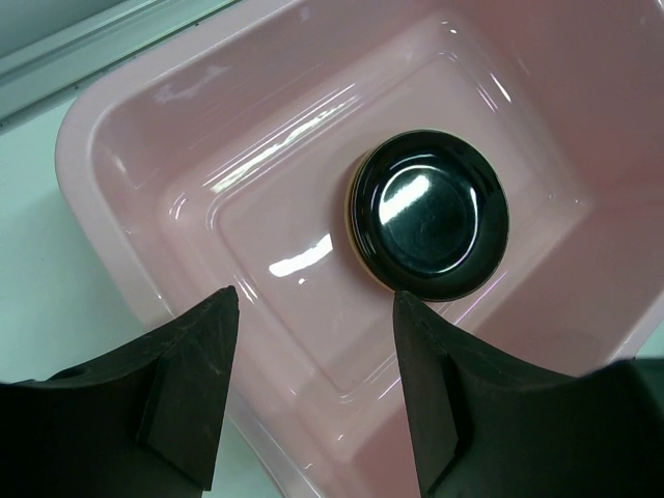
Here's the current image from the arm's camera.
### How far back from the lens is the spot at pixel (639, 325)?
Around 27.0 cm.

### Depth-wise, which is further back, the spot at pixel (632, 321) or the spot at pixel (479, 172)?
The spot at pixel (479, 172).

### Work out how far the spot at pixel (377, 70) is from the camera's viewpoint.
Around 38.6 cm.

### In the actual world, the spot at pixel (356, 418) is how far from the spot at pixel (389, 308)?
Around 10.0 cm.

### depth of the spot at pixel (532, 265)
Around 41.1 cm.

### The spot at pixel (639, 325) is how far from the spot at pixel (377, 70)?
Around 29.9 cm.

